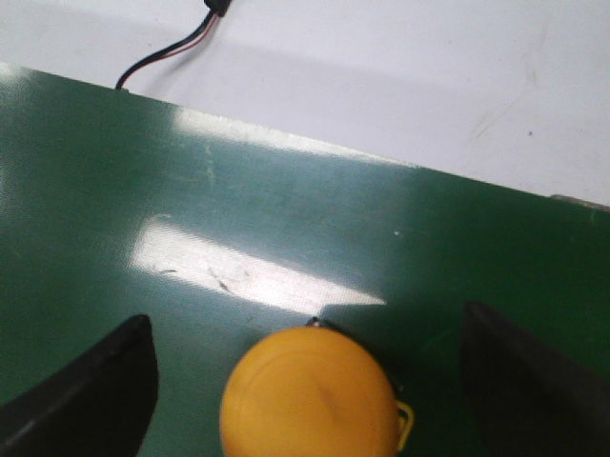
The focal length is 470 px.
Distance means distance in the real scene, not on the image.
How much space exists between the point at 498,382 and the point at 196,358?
11.4 cm

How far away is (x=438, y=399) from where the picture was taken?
16.3 cm

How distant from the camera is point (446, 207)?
17.7cm

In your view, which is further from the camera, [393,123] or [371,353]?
[393,123]

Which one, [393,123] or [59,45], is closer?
[393,123]

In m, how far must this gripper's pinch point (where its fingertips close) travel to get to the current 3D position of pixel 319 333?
0.007

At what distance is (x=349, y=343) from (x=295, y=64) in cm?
20.2

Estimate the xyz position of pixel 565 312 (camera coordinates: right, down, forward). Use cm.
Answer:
(9.1, 3.3, 16.4)

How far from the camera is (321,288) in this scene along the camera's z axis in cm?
17.6

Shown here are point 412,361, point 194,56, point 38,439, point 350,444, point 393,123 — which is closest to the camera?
point 38,439

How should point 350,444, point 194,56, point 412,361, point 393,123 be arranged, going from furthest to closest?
point 194,56
point 393,123
point 412,361
point 350,444

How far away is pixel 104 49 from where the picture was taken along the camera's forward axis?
299 mm

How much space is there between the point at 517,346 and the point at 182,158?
14.7 centimetres

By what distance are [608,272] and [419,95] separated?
0.14 meters

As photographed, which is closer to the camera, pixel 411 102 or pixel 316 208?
pixel 316 208

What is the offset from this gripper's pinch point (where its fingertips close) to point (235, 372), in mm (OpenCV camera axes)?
(-20, 8, 3)

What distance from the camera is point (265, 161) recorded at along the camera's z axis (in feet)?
0.62

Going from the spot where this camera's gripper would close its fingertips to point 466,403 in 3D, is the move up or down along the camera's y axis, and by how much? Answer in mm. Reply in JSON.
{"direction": "down", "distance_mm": 32}

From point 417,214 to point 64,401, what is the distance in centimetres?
13.4

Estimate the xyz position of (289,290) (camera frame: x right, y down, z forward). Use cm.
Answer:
(-0.5, 2.8, 17.8)

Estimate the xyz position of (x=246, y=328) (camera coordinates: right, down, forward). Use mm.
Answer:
(-21, 42, 176)

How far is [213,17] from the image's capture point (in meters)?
0.29

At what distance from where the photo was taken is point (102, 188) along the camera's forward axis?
197mm

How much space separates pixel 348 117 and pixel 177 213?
0.12 metres

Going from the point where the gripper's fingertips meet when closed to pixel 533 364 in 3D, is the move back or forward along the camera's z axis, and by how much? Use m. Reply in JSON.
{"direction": "back", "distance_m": 0.031}

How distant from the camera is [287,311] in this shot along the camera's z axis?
0.18 m

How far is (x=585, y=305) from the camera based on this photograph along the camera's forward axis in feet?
0.54
